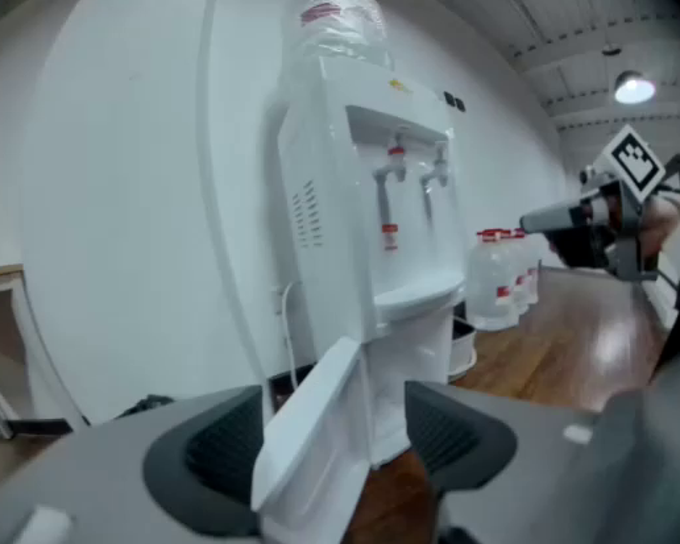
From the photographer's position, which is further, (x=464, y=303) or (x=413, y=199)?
(x=464, y=303)

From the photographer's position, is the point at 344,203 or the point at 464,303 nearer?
the point at 344,203

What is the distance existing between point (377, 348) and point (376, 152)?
1.036ft

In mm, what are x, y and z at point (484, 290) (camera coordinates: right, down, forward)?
(713, 79, 872)

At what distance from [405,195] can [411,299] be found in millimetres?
176

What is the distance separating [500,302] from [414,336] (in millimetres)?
773

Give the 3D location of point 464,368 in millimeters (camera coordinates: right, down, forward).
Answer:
(445, 329, 597)

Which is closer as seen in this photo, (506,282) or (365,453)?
(365,453)

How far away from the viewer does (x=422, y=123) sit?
29.4 centimetres

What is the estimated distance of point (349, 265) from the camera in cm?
25.6

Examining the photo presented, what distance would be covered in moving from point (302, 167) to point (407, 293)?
0.27m

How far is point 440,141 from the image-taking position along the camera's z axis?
0.34m

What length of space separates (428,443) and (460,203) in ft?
1.38

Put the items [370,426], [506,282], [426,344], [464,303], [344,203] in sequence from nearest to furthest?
1. [344,203]
2. [370,426]
3. [426,344]
4. [506,282]
5. [464,303]

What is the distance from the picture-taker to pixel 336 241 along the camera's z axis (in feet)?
0.89

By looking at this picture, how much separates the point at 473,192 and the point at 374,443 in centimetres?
132.3

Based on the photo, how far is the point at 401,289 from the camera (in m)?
0.33

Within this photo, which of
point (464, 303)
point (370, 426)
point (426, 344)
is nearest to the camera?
point (370, 426)

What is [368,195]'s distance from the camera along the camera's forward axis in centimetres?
28.9

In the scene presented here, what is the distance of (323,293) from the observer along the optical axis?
0.35m

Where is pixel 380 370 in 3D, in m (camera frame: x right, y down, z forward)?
(0.073, 0.172, 0.321)

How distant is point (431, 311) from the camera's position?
0.33 meters

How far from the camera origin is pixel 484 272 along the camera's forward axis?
876mm
